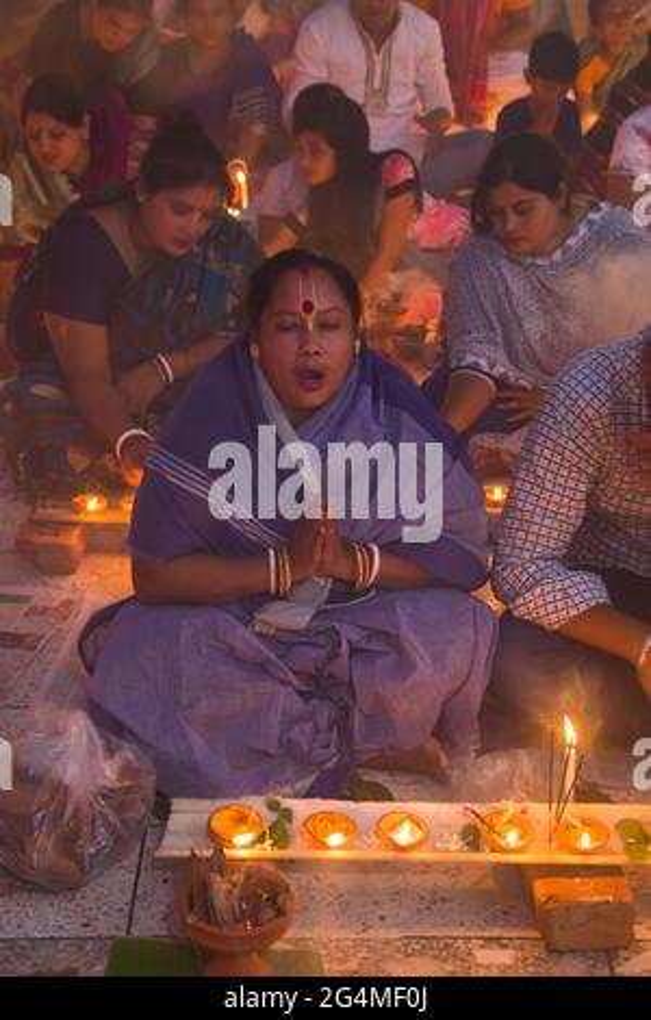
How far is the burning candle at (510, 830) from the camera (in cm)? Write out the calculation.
Opposite edges: (482, 830), (533, 830)
Real span ≈ 12.6 cm
Span in pixels = 533 − 482 = 51 px
Focal length ≈ 1270 px
Depth = focal length × real span / span in pixels = 1270 × 12.6 / 51 = 313.8 cm
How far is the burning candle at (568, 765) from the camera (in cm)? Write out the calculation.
Opposite edges: (568, 716), (565, 803)
Real span ≈ 22.0 cm
Span in pixels = √((568 − 565)² + (803 − 716)²) = 87 px
Depth = focal length × real span / span in pixels = 1270 × 22.0 / 87 = 321.1 cm
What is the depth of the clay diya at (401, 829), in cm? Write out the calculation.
Opposite edges: (376, 832), (428, 832)
Real span ≈ 12.9 cm
Span in pixels = 428 − 376 = 52 px
Depth = focal length × real span / span in pixels = 1270 × 12.9 / 52 = 315.1 cm
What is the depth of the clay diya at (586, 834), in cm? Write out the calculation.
Opposite edges: (555, 834), (610, 834)
Real span ≈ 13.5 cm
Span in pixels = 610 − 555 = 55 px
Depth = focal length × real span / span in pixels = 1270 × 13.5 / 55 = 311.7 cm
